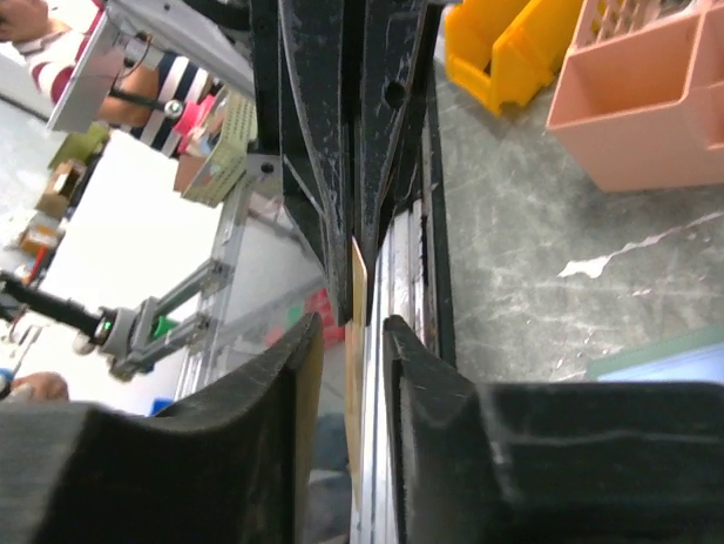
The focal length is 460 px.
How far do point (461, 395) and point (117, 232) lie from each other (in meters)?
2.69

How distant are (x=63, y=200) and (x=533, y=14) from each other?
9.788 feet

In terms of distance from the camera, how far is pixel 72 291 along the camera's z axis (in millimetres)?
2320

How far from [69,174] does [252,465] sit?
3.25 m

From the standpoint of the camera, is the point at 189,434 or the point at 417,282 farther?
the point at 417,282

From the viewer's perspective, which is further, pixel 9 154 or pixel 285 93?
pixel 9 154

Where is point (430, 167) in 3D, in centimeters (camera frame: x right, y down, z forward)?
(8.0, -12.3, 53.9)

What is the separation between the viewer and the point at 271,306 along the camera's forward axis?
0.79 metres

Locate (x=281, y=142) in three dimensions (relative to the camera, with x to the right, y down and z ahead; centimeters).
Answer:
(-3.2, -5.2, 18.5)

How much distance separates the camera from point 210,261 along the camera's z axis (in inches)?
35.89

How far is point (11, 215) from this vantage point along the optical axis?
261.6 centimetres

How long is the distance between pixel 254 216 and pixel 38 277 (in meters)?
2.12

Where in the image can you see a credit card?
(359, 282)

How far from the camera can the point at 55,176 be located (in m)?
2.73

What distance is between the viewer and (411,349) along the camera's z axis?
0.11 metres

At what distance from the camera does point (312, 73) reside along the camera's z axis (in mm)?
148

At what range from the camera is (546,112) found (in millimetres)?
438

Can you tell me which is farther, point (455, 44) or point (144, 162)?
point (144, 162)
